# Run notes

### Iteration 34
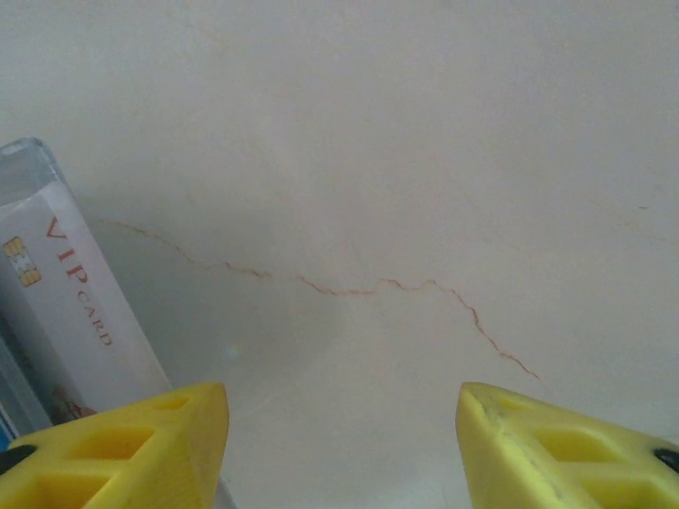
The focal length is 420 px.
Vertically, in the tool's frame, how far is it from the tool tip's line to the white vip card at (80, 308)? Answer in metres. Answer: 0.02 m up
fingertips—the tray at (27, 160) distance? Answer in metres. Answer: 0.08 m

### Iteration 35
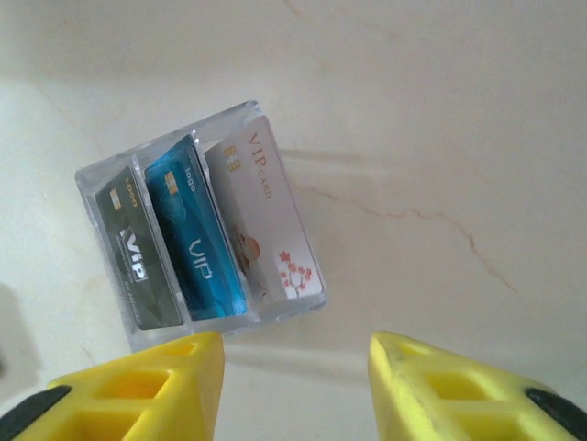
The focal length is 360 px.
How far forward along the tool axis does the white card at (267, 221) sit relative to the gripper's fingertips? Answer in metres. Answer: 0.09 m
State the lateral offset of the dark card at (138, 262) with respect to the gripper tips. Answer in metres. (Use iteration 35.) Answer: 0.09 m left
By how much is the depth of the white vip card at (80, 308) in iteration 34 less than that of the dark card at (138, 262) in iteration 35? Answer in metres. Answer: 0.10 m
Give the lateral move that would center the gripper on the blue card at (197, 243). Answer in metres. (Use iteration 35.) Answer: 0.05 m left
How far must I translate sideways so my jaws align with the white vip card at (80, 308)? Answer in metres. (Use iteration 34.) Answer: 0.06 m left
